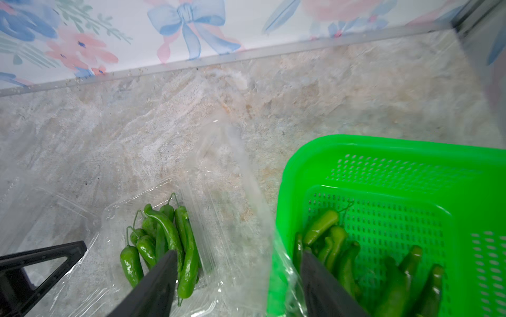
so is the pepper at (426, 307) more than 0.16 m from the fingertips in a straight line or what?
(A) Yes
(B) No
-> (A) Yes
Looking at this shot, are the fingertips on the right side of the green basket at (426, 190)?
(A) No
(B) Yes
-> (A) No
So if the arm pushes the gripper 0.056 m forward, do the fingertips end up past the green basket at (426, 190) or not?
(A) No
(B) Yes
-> (A) No
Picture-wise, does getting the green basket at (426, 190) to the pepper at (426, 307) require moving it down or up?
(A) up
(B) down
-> (B) down
